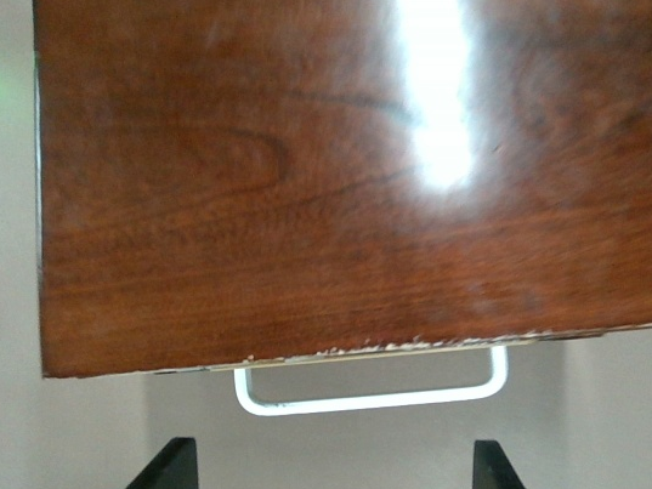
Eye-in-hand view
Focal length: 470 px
The fingertips will meet the handle after a gripper-frame move of 9.3 cm right, 0.6 cm up and 12.5 cm forward.
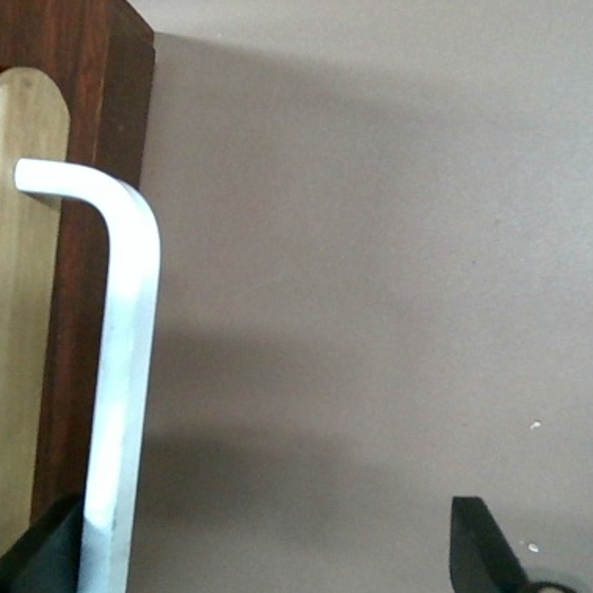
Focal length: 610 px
The fingertips will meet the white handle after a gripper-frame move of 2.9 cm left, 7.2 cm up and 2.4 cm back.
